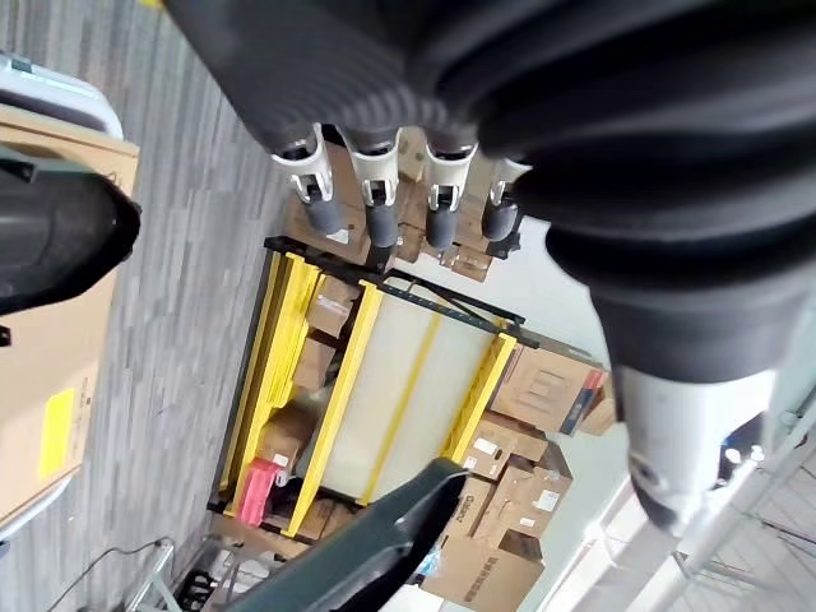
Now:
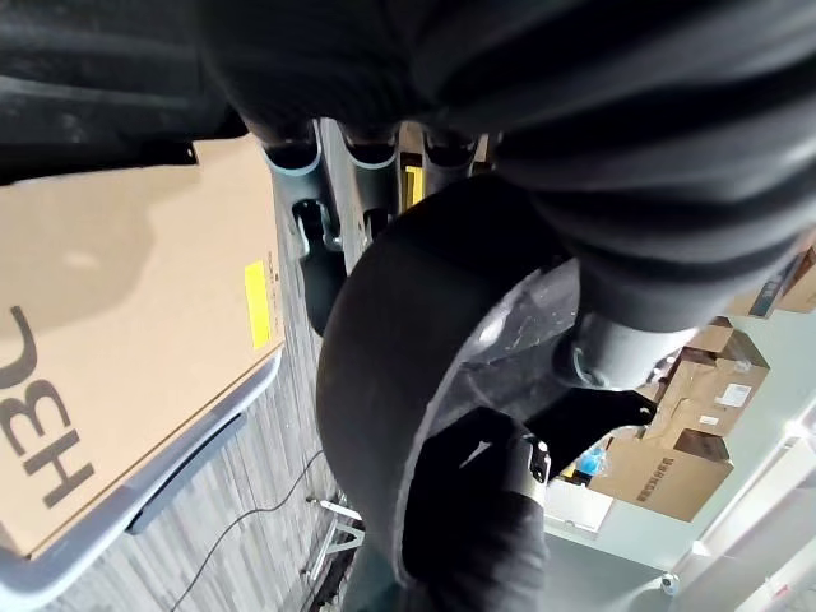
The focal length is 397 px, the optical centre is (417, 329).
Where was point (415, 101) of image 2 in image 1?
moved
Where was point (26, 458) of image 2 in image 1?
out of view
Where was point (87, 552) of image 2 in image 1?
out of view
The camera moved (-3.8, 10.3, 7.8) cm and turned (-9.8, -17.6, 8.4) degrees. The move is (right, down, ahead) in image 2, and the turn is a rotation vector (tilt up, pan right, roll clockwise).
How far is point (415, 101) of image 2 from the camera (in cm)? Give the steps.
Same point in image 1: it moved, so can't triangulate
Estimated depth ≈ 9.5 cm
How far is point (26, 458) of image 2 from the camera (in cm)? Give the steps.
Same point in image 1: out of view, so can't triangulate
Estimated depth ≈ 26.1 cm
